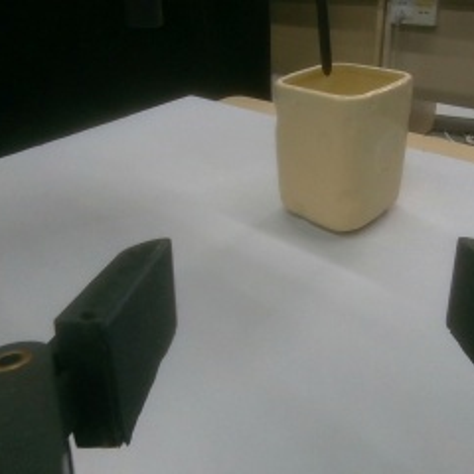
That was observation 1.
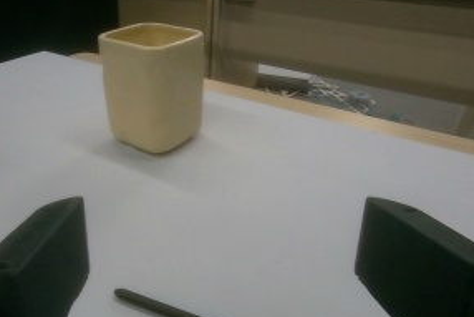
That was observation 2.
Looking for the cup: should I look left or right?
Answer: Left
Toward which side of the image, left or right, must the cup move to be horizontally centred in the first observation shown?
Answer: Left
